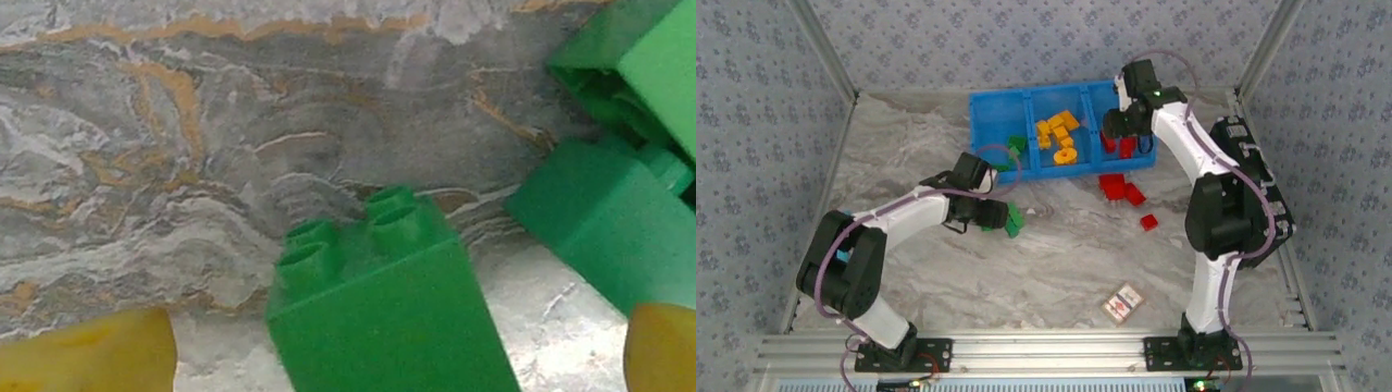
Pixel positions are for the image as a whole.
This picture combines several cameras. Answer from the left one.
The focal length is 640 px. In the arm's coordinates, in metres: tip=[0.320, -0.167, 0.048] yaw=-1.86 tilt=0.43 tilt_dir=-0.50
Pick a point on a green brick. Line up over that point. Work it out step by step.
Green brick: pixel (404, 353)
Spot straight below the gripper: (397, 340)
Error right in the image: about 0.002 m
Error up in the image: about -0.002 m
Image right, in the arm's axes = (cos(yaw), sin(yaw)) = (cos(-1.86), sin(-1.86)) = (-0.285, -0.958)
Image up, in the arm's axes = (-sin(yaw), cos(yaw)) = (0.958, -0.285)
Move = error right * image right + error up * image up = 0.002 * (-0.285, -0.958) + (-0.002) * (0.958, -0.285) = (-0.002, -0.001) m
Target = tip + move = (0.320, -0.167) + (-0.002, -0.001) = (0.318, -0.168) m
Length of the move = sqrt((-0.002)^2 + (-0.001)^2) = 0.002 m
Already lined up (within 0.02 m)? 0.002 < 0.02, so yes
